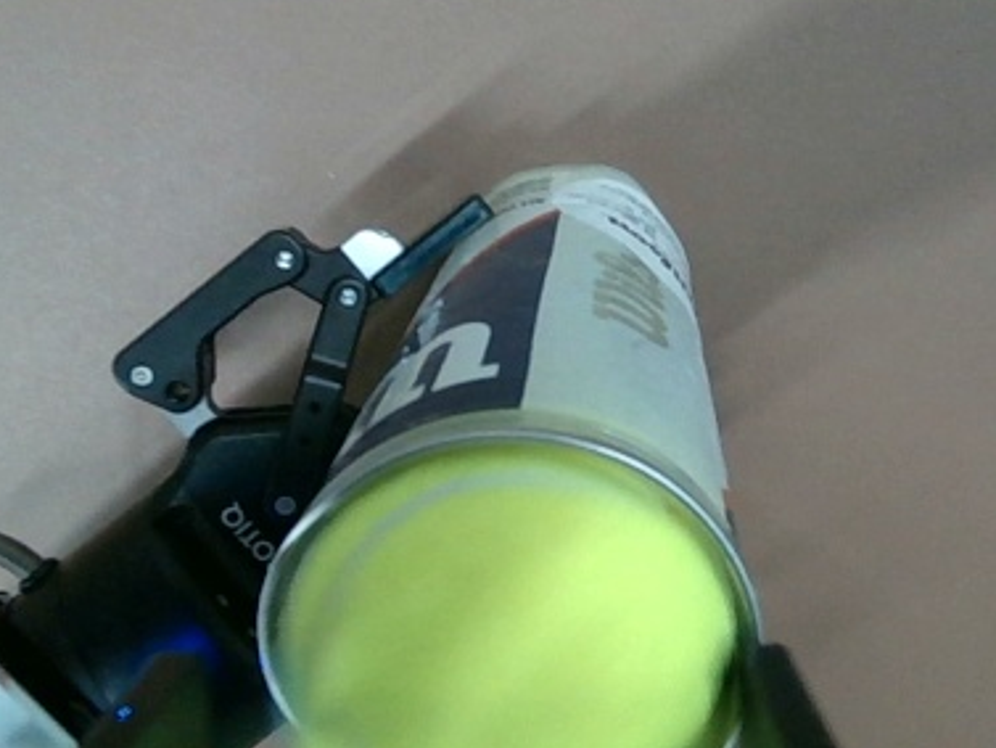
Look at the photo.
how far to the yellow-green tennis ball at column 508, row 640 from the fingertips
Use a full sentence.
The yellow-green tennis ball at column 508, row 640 sits 3.3 cm from the gripper's fingertips.
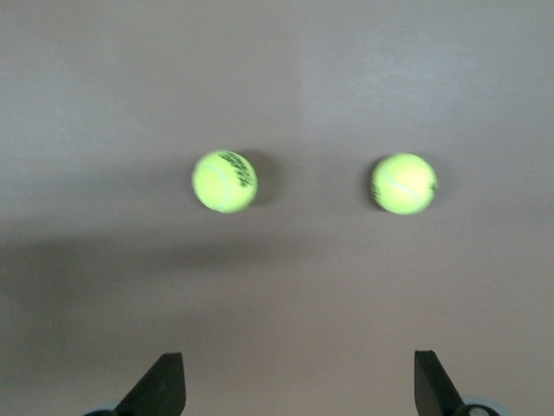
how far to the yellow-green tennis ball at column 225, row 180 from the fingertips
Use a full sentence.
The yellow-green tennis ball at column 225, row 180 sits 28.0 cm from the gripper's fingertips.
